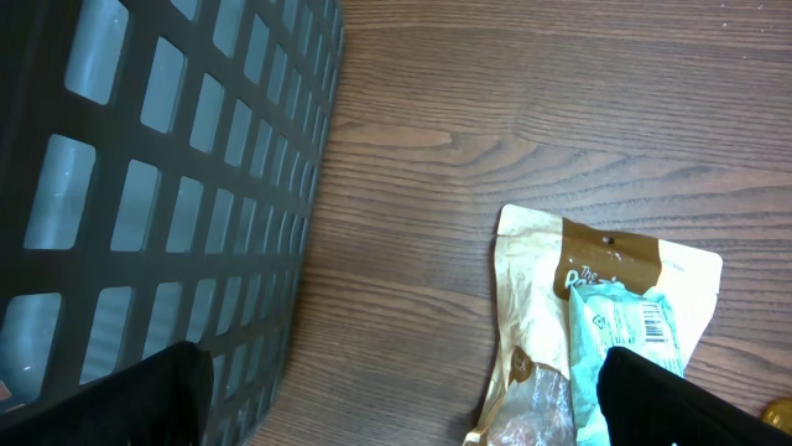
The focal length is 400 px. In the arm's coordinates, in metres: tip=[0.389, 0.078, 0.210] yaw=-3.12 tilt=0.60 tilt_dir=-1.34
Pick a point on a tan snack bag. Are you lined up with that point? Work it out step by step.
Tan snack bag: at (557, 254)
Where the gripper would land, going straight down: (435, 303)
Error right in the picture ~ 0.084 m
Error up in the picture ~ 0.036 m
Picture right, in the arm's axes = (cos(yaw), sin(yaw)) = (cos(-3.12), sin(-3.12)) = (-1.000, -0.022)
Picture up, in the arm's axes = (-sin(yaw), cos(yaw)) = (0.022, -1.000)
Move = error right * picture right + error up * picture up = 0.084 * (-1.000, -0.022) + 0.036 * (0.022, -1.000) = (-0.083, -0.038) m
Goal = tip + move = (0.389, 0.078) + (-0.083, -0.038) = (0.306, 0.040) m
Distance to move = sqrt((-0.083)**2 + (-0.038)**2) = 0.091 m
Lined up (within 0.02 m)? 0.091 >= 0.02, so no
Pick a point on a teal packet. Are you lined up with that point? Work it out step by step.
Teal packet: at (620, 317)
Where the gripper would land, going straight down: (435, 303)
Error right in the picture ~ 0.116 m
Error up in the picture ~ -0.004 m
Picture right, in the arm's axes = (cos(yaw), sin(yaw)) = (cos(-3.12), sin(-3.12)) = (-1.000, -0.022)
Picture up, in the arm's axes = (-sin(yaw), cos(yaw)) = (0.022, -1.000)
Move = error right * picture right + error up * picture up = 0.116 * (-1.000, -0.022) + (-0.004) * (0.022, -1.000) = (-0.116, 0.001) m
Goal = tip + move = (0.389, 0.078) + (-0.116, 0.001) = (0.273, 0.079) m
Distance to move = sqrt((-0.116)**2 + 0.001**2) = 0.116 m
Lined up (within 0.02 m)? 0.116 >= 0.02, so no
